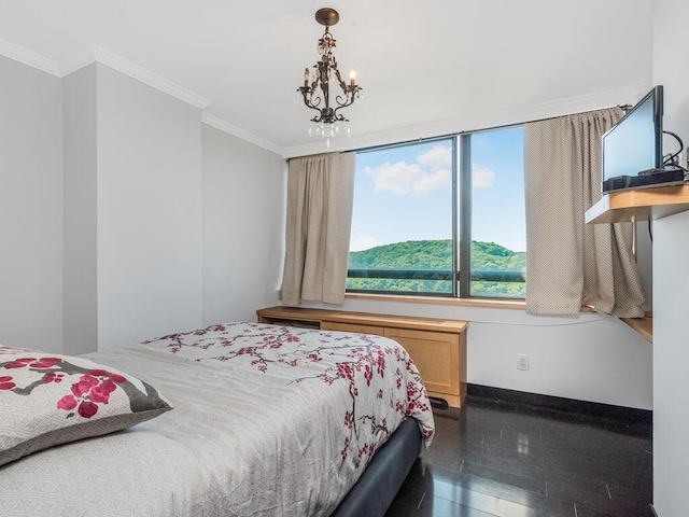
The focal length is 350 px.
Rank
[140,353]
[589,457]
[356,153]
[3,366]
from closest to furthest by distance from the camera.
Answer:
[3,366] → [140,353] → [589,457] → [356,153]

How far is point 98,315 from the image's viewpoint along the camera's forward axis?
2.30 metres

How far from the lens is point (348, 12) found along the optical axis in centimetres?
190

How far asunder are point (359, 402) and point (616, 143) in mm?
1567

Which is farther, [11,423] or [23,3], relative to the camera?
[23,3]

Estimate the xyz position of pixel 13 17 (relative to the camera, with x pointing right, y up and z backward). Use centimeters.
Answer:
(-187, 136, -197)

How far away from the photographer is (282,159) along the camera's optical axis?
171 inches

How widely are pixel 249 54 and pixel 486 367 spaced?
3.19 m

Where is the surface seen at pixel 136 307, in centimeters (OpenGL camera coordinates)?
(-151, -35, -253)

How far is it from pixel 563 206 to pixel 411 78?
5.37 feet

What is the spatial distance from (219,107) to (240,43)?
1022mm

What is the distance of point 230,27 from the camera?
6.77 feet

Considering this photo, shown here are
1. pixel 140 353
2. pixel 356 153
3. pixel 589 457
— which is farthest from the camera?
pixel 356 153

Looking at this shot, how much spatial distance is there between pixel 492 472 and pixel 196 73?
331cm

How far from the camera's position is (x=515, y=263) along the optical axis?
3252 millimetres

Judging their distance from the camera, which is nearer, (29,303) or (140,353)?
(140,353)

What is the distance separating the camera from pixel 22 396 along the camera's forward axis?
738 mm

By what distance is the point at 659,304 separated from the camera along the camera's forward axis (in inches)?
59.8

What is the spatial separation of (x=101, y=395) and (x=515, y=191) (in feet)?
11.2

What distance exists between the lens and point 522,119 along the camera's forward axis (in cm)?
309

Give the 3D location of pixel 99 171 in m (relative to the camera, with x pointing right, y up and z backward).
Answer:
(-1.62, 0.57, -2.31)

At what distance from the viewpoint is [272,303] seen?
13.9 ft

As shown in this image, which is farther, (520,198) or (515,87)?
(520,198)
